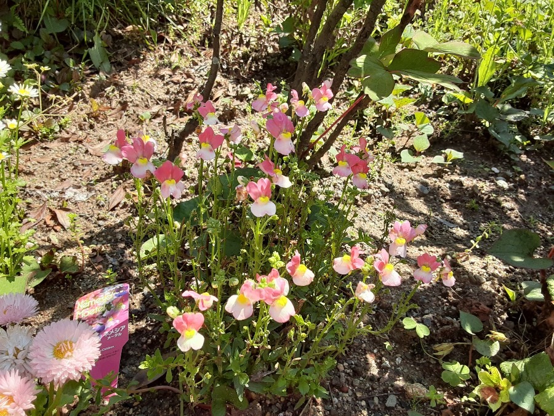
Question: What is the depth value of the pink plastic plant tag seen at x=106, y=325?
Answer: 59 centimeters

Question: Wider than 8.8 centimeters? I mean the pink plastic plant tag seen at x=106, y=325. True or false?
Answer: False

